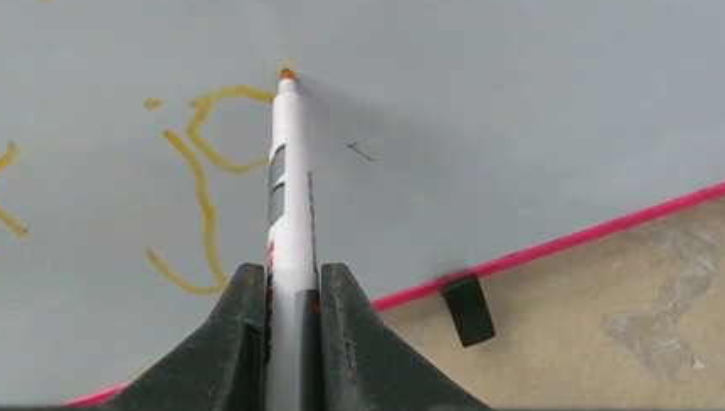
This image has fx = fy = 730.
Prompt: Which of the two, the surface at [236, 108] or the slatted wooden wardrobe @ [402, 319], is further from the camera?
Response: No slatted wooden wardrobe visible.

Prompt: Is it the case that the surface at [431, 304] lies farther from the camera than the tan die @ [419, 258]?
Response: Not in this picture.

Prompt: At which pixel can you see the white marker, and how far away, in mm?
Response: [290, 211], 150 mm

